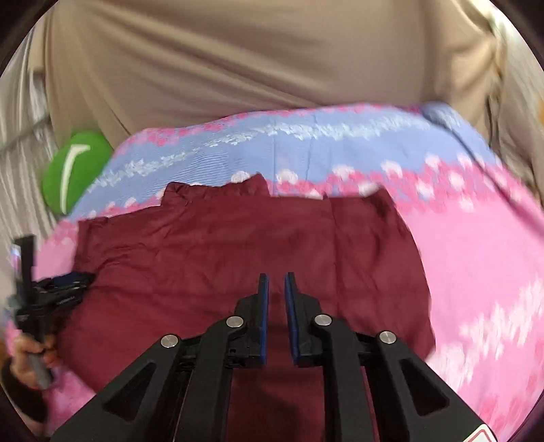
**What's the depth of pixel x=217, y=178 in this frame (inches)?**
Approximately 14.2 inches.

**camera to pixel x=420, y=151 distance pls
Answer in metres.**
It's 0.303 metres away.

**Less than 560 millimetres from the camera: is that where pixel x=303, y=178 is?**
Yes

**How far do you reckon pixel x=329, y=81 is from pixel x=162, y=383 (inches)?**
My estimate is 22.0 inches.

